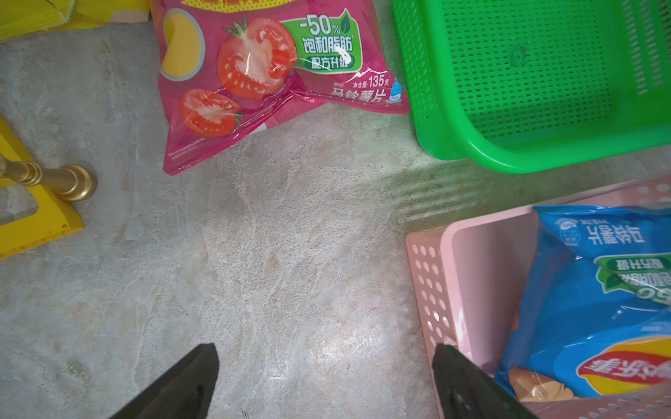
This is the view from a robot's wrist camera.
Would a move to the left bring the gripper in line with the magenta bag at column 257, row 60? yes
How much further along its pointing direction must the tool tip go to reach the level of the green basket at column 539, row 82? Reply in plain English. 27.5 cm forward.
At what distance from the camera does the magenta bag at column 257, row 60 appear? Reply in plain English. It's about 15.3 cm away.
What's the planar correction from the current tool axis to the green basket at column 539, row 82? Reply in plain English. You'd move 26.9 cm right and 9.8 cm up.
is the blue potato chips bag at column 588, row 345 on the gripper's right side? yes
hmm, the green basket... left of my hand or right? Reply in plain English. Right, no doubt.
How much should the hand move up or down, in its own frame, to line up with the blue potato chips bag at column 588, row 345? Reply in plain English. Go 7.4 cm down.
